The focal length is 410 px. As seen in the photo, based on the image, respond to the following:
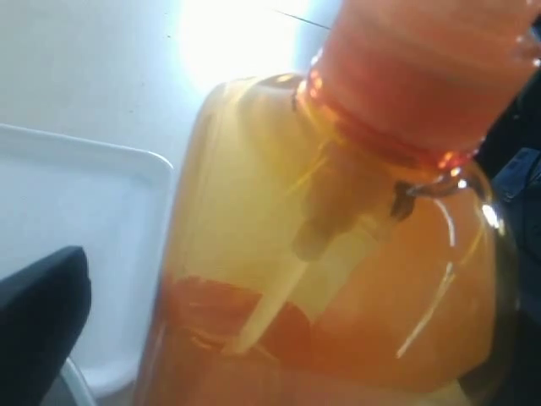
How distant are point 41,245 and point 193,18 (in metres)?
0.37

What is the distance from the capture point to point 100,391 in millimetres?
217

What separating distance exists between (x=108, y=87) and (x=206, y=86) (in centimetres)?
9.6

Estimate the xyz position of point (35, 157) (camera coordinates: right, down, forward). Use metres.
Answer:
(-0.172, -0.019, 0.309)

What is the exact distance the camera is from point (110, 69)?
41.0 cm

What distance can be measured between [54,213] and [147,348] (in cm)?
11.4

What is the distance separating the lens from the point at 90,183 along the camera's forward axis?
30.6 centimetres

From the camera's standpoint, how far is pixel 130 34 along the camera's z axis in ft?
1.53

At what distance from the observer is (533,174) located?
396 millimetres

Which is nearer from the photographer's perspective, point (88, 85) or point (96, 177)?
point (96, 177)

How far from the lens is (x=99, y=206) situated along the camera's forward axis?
0.965 ft

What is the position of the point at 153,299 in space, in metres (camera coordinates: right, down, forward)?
(-0.070, 0.071, 0.256)

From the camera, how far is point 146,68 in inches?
16.84

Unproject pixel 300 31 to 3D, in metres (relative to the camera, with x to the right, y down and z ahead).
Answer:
(0.046, -0.220, 0.606)

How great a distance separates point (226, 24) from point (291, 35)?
3.79 inches

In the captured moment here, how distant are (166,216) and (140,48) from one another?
234 millimetres

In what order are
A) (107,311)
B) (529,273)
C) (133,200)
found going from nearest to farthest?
(107,311) → (133,200) → (529,273)

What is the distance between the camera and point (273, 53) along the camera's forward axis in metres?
0.53

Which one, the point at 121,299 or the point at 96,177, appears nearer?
the point at 121,299

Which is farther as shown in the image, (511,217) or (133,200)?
(511,217)

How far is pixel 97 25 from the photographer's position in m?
0.46

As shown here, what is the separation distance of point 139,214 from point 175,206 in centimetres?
2.7

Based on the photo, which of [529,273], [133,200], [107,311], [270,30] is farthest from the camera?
[270,30]
